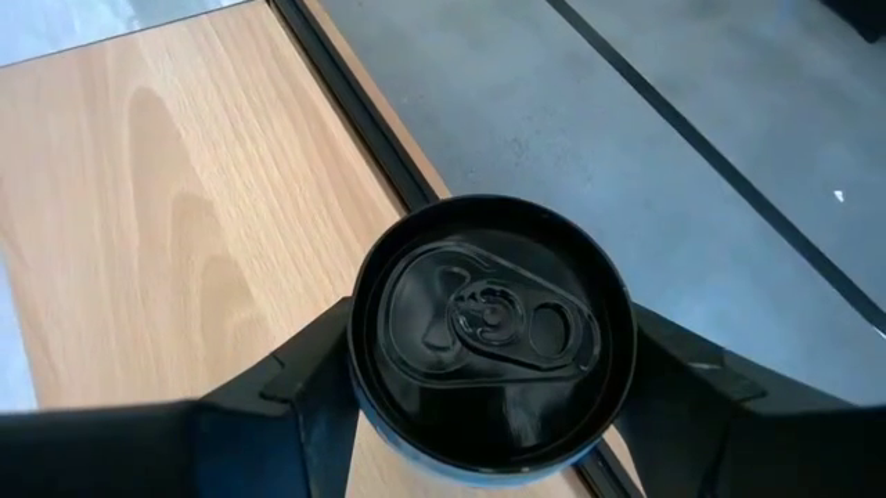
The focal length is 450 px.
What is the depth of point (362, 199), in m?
0.270
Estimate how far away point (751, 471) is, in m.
0.060
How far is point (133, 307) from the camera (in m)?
0.231
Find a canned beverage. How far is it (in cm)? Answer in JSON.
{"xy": [493, 329], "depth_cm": 9.1}
